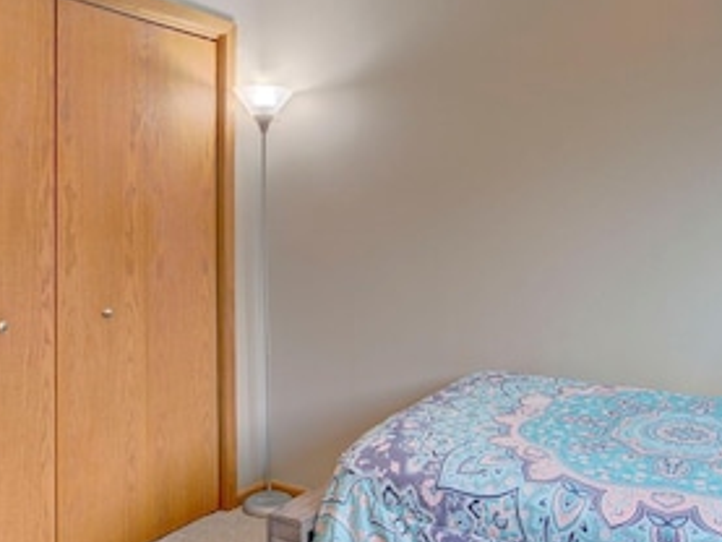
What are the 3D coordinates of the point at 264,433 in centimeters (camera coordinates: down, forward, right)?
(75, 345, -43)

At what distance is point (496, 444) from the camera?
1858mm

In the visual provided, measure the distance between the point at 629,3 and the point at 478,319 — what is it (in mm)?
1309

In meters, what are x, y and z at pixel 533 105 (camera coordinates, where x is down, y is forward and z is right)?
(-0.63, 2.61, 0.66)

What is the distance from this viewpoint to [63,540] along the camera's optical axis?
8.74 feet

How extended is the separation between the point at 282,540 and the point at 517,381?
96cm

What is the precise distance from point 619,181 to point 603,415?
0.87 meters

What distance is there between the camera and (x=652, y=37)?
234 centimetres

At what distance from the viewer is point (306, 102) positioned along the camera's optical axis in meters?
3.19

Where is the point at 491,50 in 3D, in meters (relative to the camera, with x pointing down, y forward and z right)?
(-0.87, 2.68, 0.52)

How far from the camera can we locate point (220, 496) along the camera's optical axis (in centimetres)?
327

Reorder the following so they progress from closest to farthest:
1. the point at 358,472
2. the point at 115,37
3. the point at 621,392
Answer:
the point at 358,472
the point at 621,392
the point at 115,37

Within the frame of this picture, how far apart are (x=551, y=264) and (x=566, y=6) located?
0.96 metres

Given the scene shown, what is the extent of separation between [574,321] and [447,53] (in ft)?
3.86

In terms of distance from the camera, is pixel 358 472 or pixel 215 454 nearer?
pixel 358 472

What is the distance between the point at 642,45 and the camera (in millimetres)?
2363

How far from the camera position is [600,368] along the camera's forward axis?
2539mm

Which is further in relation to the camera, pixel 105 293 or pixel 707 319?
pixel 105 293

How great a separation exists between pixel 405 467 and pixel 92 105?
1.75 meters

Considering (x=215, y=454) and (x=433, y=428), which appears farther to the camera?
(x=215, y=454)

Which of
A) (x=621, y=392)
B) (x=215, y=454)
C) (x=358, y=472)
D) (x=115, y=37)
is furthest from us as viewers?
(x=215, y=454)

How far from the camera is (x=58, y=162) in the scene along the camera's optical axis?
254 cm

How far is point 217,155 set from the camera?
315 cm
